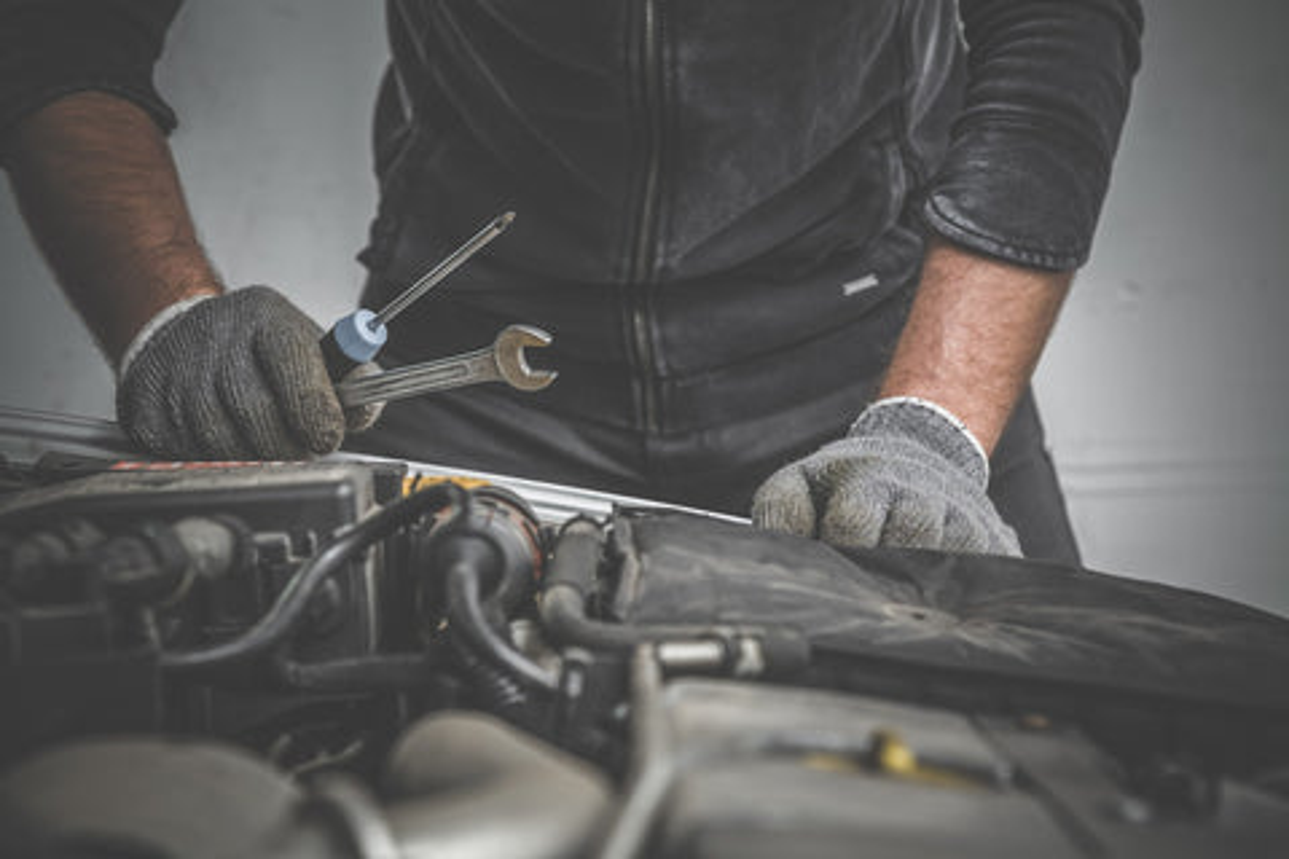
(1) Give me the range from the camera to the glove cuff located at (927, 430). In centimetres, please. Round it. Number only.
Solution: 58
(2) Give me the depth of the grey knit glove located at (890, 487). In centimetres, please. Round it. Number only.
Solution: 48
(3) Which one is closer to the lens, the spot at pixel (1013, 481) or the open-end wrench located at (457, 371), in this image?
Solution: open-end wrench located at (457, 371)
(4) Compute the depth of the spot at pixel (562, 728) in camera coordinates. In centimetres, please. Round it. Number only.
Solution: 31
(5) The spot at pixel (849, 350) is how far from the camera in centimetres? Round it. Number only.
Solution: 73
(6) Quick one: depth of the spot at pixel (1075, 199) in centimetres? Round it. Number only.
Solution: 64
(7) Give me the direct distance from the open-end wrench located at (457, 371) to the glove cuff located at (927, 430). In centimetres, please. Round it. Number only.
Solution: 28
